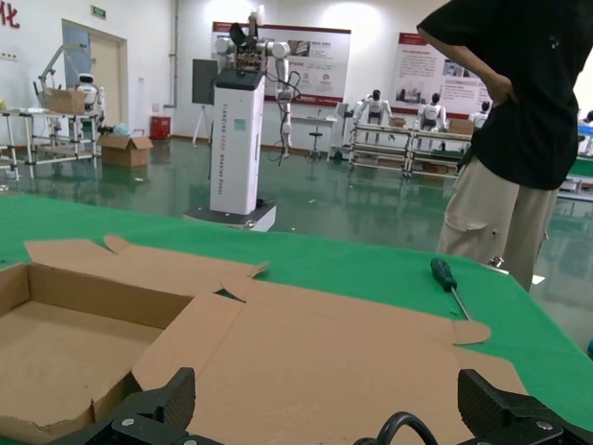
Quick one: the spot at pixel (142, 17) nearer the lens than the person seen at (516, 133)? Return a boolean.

False

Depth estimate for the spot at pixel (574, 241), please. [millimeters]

About 3706 mm.

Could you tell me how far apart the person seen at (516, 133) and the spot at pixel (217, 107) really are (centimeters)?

About 187.1 cm.

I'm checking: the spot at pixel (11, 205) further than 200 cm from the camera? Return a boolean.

False

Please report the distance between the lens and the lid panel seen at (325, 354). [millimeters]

About 363 mm.

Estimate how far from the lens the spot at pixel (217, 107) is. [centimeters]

About 247.0 cm.

